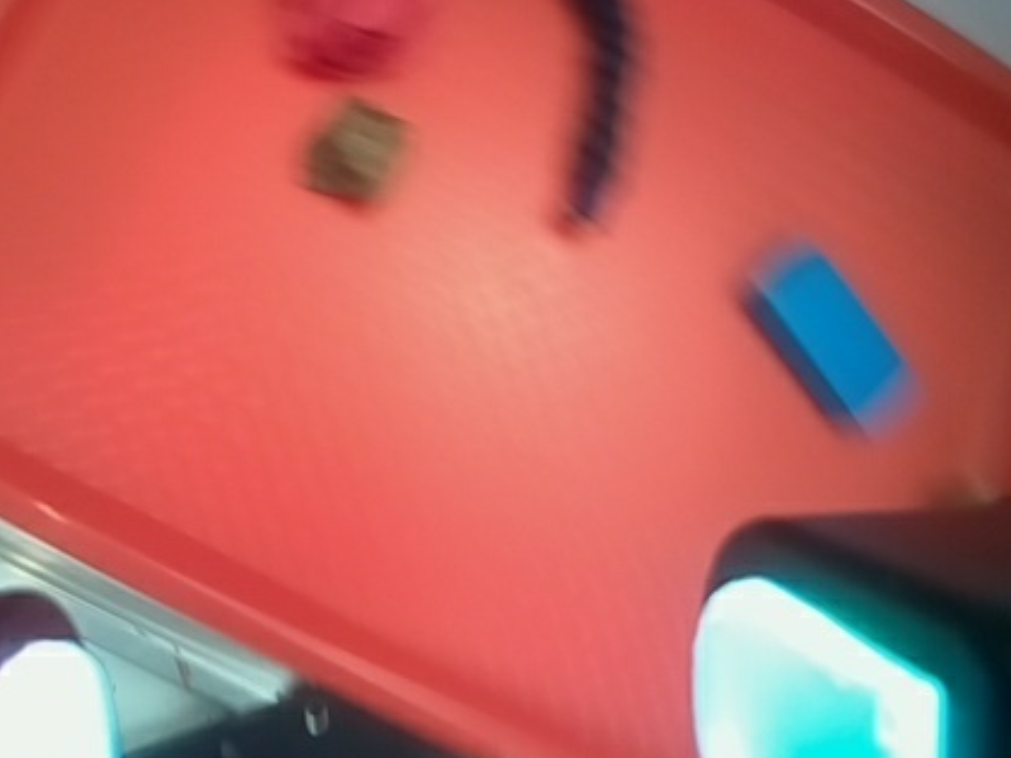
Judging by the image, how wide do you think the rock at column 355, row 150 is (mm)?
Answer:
28
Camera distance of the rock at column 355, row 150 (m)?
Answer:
0.254
